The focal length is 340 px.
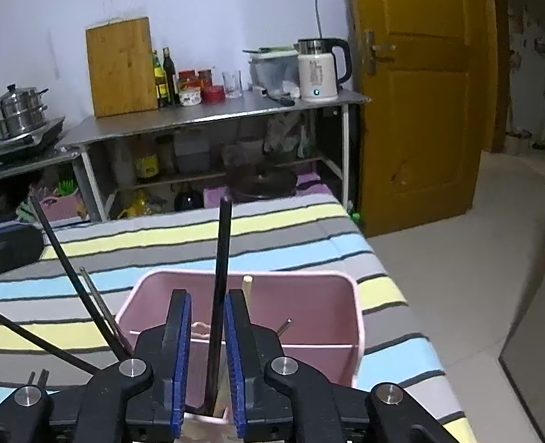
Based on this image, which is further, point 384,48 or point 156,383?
point 384,48

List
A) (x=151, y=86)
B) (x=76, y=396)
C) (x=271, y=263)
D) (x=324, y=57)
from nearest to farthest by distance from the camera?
1. (x=76, y=396)
2. (x=271, y=263)
3. (x=324, y=57)
4. (x=151, y=86)

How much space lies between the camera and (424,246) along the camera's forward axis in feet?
5.255

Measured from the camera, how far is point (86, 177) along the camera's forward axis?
1122 mm

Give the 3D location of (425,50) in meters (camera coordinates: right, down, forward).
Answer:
(0.724, -0.737, 1.288)

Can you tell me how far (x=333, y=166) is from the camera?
1497 millimetres

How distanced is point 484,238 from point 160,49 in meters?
1.900

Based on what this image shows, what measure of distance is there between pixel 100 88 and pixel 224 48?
0.601 meters

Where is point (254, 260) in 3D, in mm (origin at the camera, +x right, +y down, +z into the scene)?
(-24, 53, 462)

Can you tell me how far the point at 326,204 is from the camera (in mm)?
584

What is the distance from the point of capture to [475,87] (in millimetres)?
1451

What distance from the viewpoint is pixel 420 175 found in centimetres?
159.2

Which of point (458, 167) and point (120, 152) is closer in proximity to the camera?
point (120, 152)

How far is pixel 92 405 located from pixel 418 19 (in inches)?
64.03

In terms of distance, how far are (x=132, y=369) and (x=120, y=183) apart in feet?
4.987

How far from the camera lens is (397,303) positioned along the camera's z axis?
0.368 metres

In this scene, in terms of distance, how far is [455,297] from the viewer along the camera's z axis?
4.248 ft
